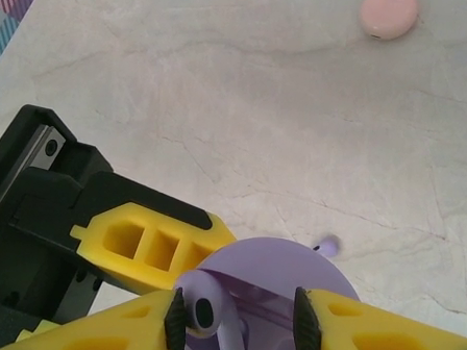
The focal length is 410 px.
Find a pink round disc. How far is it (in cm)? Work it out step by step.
Position in the image: (389, 11)
Edge pixels: (361, 12), (417, 12)
Span in the image = 417 − 361 = 56 px
Actual span ≈ 4.8 cm
Distance from the camera = focal length × actual span ÷ span in the image = 410 × 4.8 ÷ 56 = 35.1 cm
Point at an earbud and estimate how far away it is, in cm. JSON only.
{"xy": [209, 301], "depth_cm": 9.8}
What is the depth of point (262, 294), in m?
0.102
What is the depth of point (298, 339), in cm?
8.9
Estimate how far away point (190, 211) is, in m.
0.123
